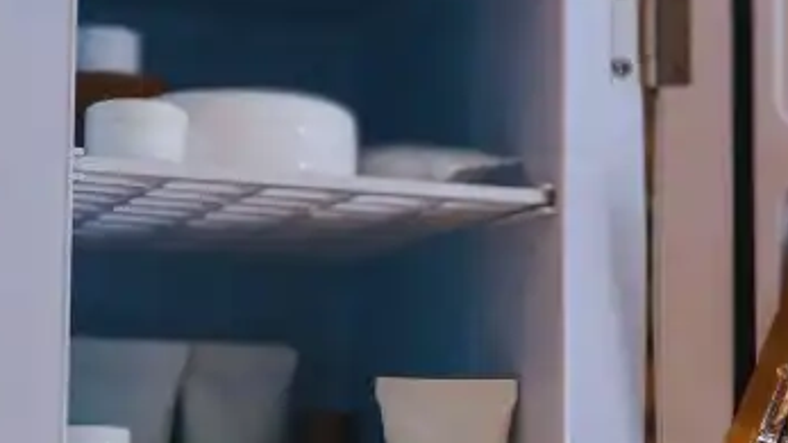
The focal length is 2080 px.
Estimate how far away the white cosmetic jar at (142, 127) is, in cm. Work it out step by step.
Edges: (83, 126), (188, 134)
Physical size ≈ 3.5 cm
Apparent size = √((188 - 83)² + (134 - 126)²) = 105 px
Distance from the camera = focal length × physical size / apparent size = 2080 × 3.5 / 105 = 69.3 cm
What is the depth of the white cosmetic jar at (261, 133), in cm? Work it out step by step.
Edges: (186, 129), (358, 136)
Physical size ≈ 6.1 cm
Apparent size = √((358 - 186)² + (136 - 129)²) = 172 px
Distance from the camera = focal length × physical size / apparent size = 2080 × 6.1 / 172 = 73.8 cm
